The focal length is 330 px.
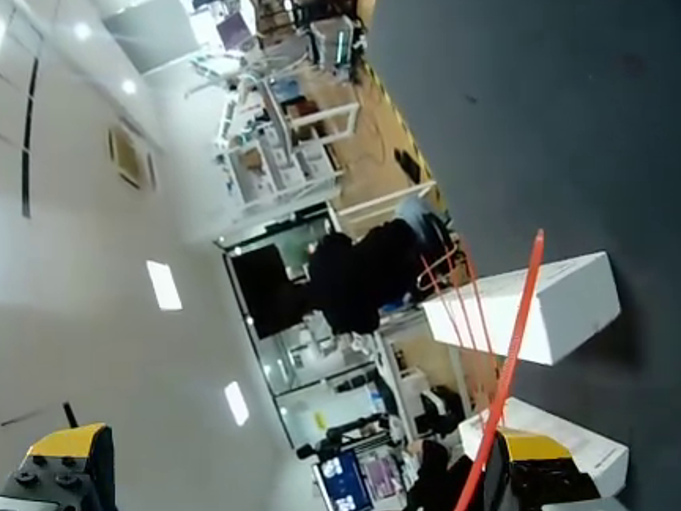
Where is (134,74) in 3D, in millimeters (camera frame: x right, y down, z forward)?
(-3438, -3318, 4394)

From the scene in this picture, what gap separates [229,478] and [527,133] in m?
4.17

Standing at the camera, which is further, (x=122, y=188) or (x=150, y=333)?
(x=122, y=188)

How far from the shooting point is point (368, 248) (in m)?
1.59

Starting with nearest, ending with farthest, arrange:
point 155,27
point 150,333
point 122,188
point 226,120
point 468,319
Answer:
point 468,319 → point 226,120 → point 150,333 → point 122,188 → point 155,27

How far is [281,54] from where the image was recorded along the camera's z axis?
92.87 inches

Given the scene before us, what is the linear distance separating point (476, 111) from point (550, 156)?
0.12 m

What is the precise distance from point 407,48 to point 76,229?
2.77m

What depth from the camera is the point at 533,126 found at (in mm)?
284

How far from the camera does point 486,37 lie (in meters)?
0.28

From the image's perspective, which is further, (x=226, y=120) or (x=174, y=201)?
(x=174, y=201)

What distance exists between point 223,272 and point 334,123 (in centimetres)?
386.4

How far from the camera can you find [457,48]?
13.17 inches

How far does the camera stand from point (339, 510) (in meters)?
2.04

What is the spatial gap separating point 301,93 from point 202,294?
3.53 metres

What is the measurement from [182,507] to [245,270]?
2111 millimetres

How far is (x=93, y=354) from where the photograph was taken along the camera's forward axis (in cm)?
182.7

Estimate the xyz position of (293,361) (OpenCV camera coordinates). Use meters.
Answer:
(-0.867, 2.021, 6.064)

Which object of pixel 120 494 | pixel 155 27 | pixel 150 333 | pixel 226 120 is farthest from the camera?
pixel 155 27

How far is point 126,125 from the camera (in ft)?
11.92

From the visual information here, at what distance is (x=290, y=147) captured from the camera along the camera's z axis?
3.12 meters

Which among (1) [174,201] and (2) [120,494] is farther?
(1) [174,201]

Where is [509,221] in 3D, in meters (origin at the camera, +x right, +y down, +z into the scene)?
(0.219, -0.047, 0.388)
